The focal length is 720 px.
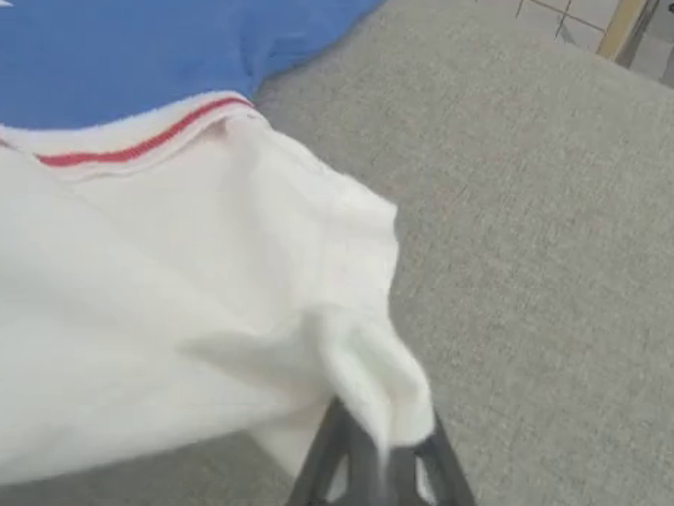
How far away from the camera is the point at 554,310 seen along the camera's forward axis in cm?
20.8

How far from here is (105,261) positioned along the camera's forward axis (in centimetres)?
13.3

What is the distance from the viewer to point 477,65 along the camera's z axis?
0.977ft

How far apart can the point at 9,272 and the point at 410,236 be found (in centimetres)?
12.0

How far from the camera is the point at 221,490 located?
0.518 feet

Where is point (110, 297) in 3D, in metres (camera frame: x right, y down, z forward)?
(-0.040, 0.008, 0.129)

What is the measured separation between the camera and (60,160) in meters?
0.171

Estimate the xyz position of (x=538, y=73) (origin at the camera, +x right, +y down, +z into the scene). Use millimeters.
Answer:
(83, -73, 305)

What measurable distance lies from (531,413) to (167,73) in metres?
0.148

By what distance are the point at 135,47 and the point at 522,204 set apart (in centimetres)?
13.4

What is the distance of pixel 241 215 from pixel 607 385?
0.353 feet

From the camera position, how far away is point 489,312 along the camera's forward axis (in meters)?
0.204

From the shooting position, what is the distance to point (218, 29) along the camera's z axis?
0.845 feet

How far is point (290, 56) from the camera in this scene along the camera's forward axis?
26.5 centimetres

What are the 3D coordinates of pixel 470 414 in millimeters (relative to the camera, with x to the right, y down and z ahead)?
(34, 41, 179)

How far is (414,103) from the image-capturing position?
0.268 metres
